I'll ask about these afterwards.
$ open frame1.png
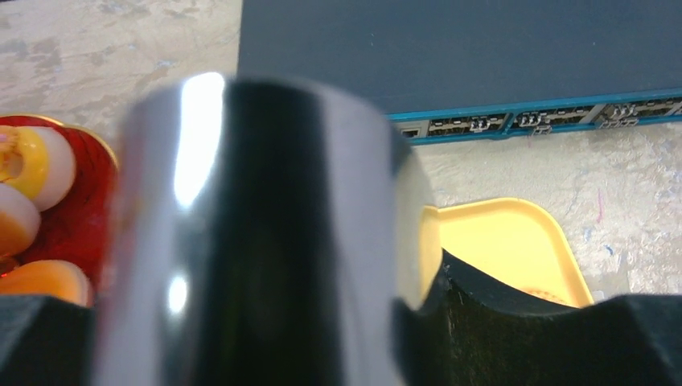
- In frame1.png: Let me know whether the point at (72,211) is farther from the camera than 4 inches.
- Yes.
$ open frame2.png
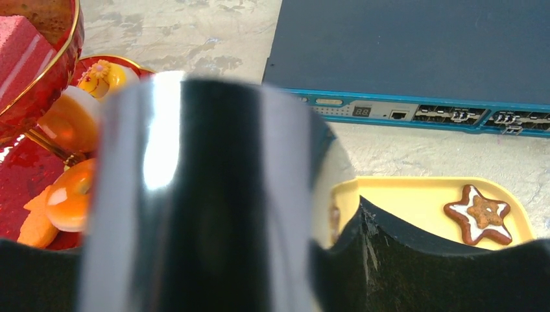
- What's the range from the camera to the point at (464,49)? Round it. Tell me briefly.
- Close to 11 inches.
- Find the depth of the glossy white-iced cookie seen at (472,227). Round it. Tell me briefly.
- 9 inches, roughly.
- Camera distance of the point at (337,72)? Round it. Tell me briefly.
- Around 11 inches.
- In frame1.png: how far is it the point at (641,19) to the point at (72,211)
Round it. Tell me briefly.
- Close to 19 inches.
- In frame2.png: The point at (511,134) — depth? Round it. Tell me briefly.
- 11 inches, roughly.
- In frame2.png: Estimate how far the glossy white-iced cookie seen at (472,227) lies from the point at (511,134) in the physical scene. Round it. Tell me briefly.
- Around 5 inches, point to point.
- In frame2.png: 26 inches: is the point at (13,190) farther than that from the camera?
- No.
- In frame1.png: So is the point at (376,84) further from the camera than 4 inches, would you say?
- Yes.
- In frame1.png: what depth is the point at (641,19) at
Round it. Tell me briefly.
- Roughly 11 inches.
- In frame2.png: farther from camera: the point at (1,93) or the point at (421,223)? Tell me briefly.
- Farther: the point at (421,223)
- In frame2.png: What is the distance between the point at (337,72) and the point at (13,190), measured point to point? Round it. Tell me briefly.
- ~13 inches
